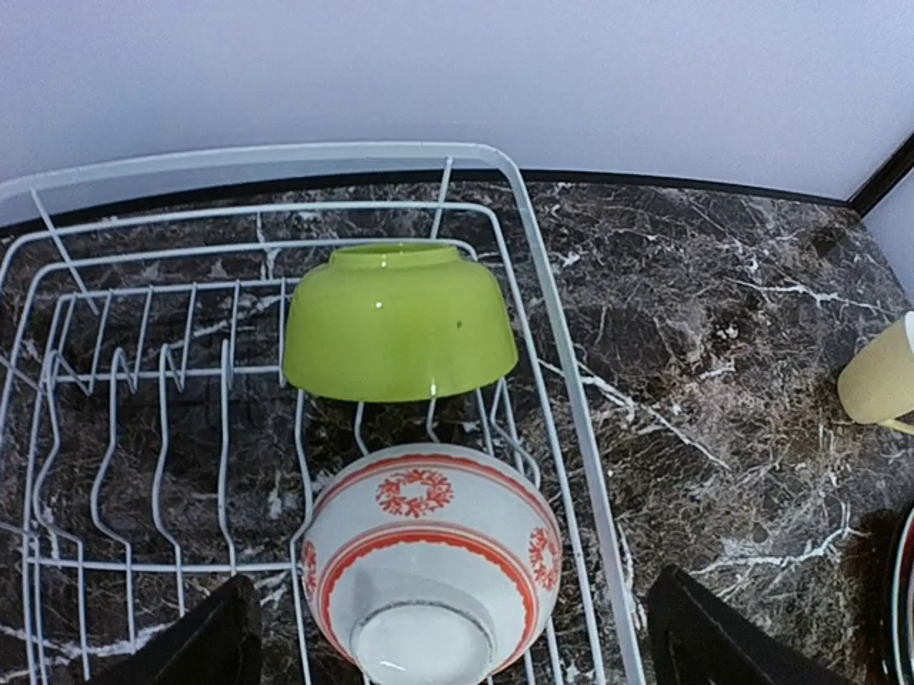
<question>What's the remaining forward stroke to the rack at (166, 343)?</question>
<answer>It's 197mm.</answer>
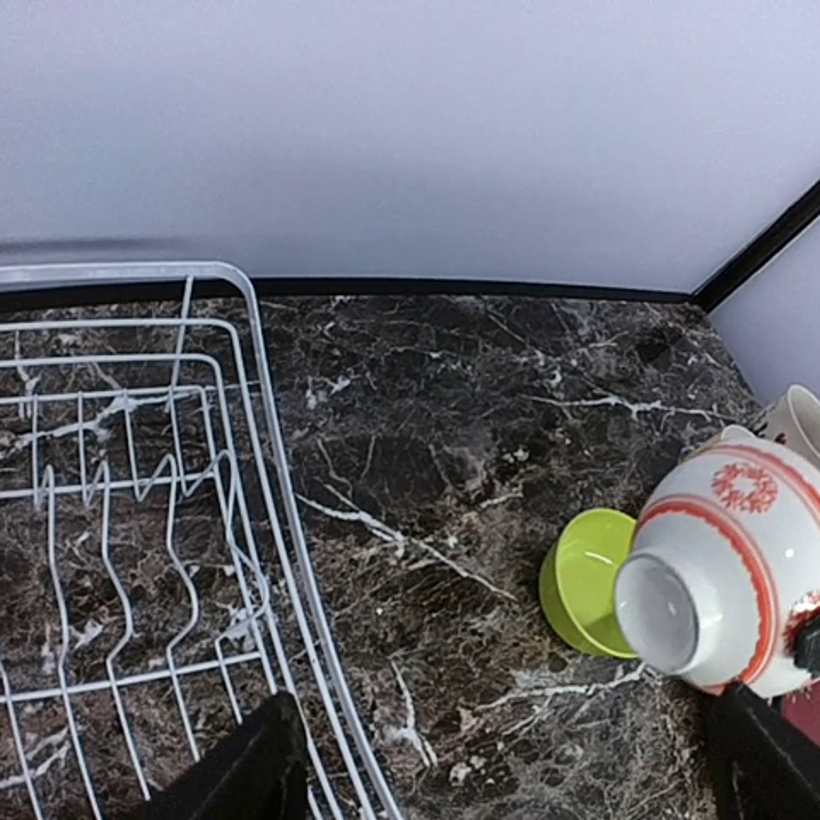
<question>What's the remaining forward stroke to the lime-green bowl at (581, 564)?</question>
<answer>It's 290mm.</answer>
